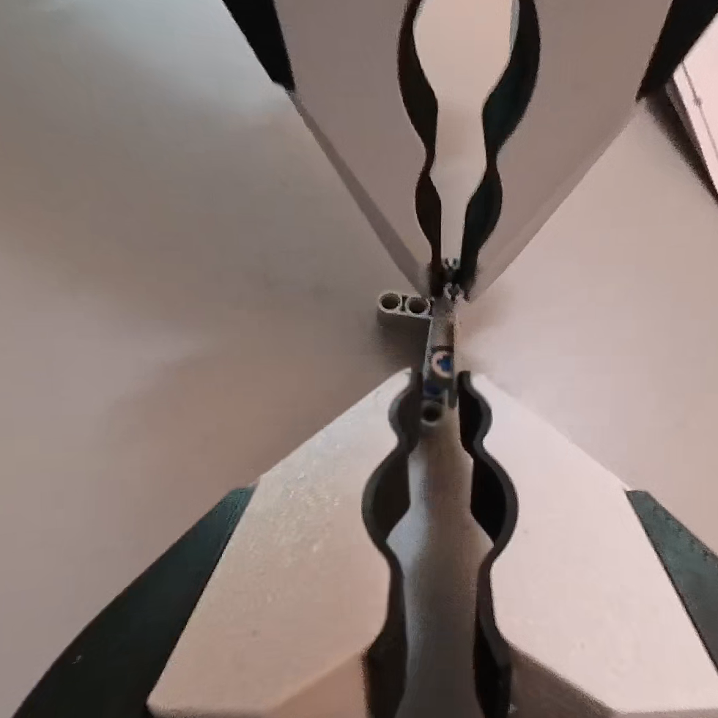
Estimate, in the real 3D scene, the distance from the blue pin at pixel x=439, y=363 to the pale grey tabletop at pixel x=118, y=182.
[A] 0.253m
[B] 0.122m
[C] 0.059m
B

Compute the depth of the spot at x=78, y=687 in camera coordinates.
[A] 0.035m
[B] 0.066m
B

How far is the small light grey holed connector at pixel x=404, y=325 to the spot at x=34, y=53?
[A] 0.159m
[B] 0.551m
[C] 0.296m
A

Which is farther from the spot the photo was taken from, the small light grey holed connector at pixel x=404, y=325 or the pale grey tabletop at pixel x=118, y=182?
[A] the pale grey tabletop
[B] the small light grey holed connector
A

what is distance between the spot at x=677, y=648 and the spot at x=322, y=302
[A] 0.138m
[B] 0.067m
A

Say the depth of the blue pin at pixel x=439, y=363.
[A] 0.079m
[B] 0.145m
B

